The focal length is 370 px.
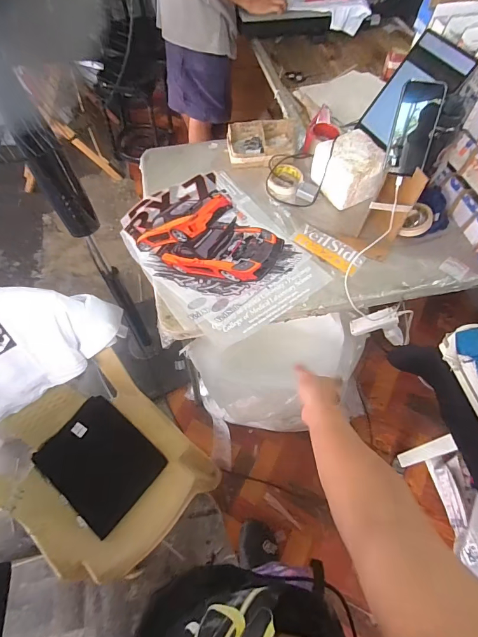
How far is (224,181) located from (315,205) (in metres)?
0.26

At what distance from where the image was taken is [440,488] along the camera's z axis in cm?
113.9

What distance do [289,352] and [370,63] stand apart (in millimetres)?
1196

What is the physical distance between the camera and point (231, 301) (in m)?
0.81

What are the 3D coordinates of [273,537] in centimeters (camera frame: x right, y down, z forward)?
(11.7, 74.2, 125.6)

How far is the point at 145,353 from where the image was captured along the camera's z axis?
149.2 centimetres

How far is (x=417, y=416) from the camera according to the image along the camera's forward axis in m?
1.40

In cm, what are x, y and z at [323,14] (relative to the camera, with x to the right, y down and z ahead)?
(31.3, -112.2, 131.2)

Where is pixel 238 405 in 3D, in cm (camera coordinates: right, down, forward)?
(-0.1, 22.5, 95.5)

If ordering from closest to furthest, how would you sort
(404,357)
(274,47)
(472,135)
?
1. (404,357)
2. (472,135)
3. (274,47)

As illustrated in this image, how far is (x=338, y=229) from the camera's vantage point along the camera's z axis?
93.8 centimetres

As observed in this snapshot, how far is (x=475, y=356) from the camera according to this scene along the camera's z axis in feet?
1.77

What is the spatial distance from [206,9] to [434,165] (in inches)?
40.04

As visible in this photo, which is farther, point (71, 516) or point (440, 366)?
point (71, 516)

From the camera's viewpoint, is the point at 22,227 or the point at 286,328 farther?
the point at 22,227

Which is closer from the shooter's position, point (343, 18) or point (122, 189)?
point (343, 18)

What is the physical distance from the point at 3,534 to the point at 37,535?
1.718ft

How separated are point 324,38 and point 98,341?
59.55 inches

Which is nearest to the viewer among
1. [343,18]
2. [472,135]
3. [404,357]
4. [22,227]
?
[404,357]

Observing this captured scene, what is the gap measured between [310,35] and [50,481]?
181.2 cm

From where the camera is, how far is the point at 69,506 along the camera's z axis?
92.1 centimetres

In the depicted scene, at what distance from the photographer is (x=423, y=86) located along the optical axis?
669 mm

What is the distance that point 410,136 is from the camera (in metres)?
0.72
